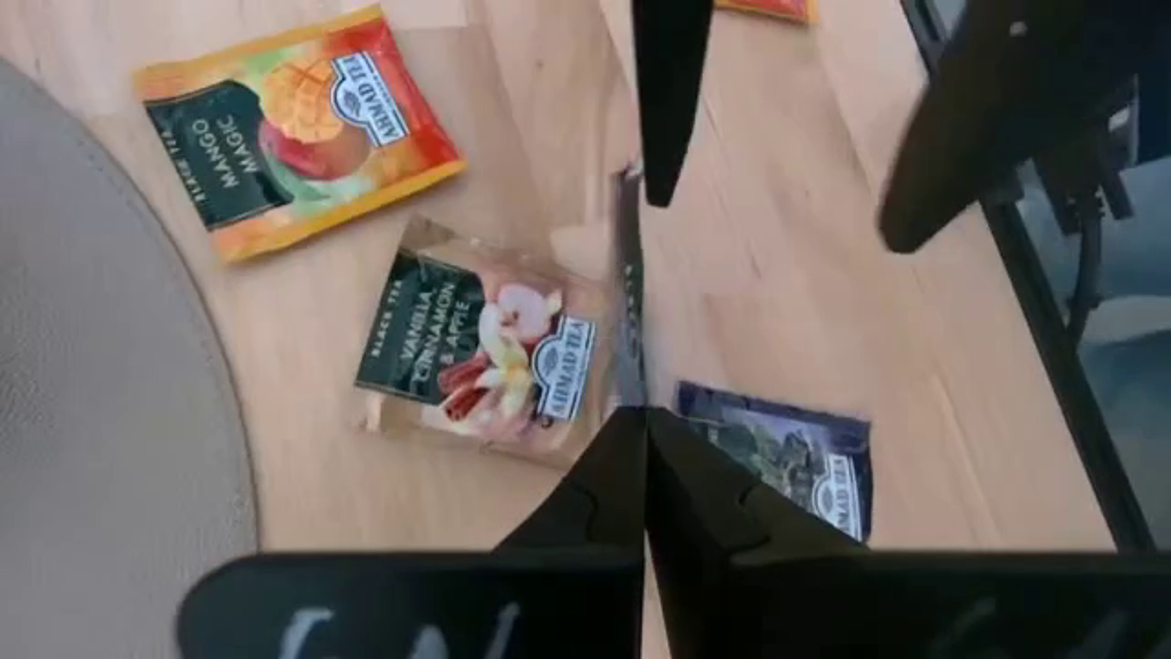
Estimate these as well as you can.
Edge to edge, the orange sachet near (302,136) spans 7 cm.
